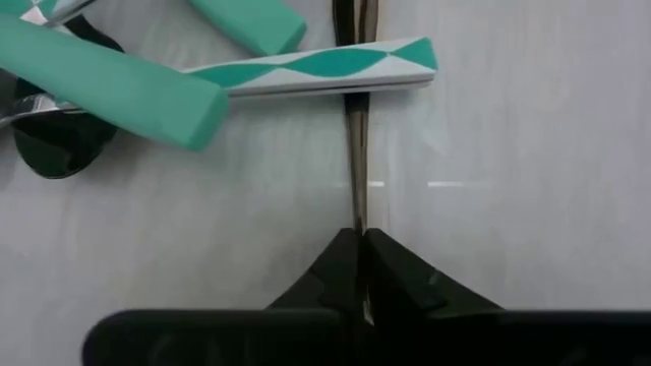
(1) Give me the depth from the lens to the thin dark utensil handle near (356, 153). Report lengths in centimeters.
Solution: That's 10.0 cm.
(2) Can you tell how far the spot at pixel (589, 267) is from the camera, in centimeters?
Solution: It's roughly 10.4 cm from the lens.
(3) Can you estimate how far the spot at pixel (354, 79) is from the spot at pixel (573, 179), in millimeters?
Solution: About 80 mm.
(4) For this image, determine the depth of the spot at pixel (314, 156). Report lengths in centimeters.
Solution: Looks like 10.0 cm.
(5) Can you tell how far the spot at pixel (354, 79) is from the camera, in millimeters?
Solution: It's about 93 mm away.
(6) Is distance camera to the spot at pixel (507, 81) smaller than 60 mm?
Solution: no
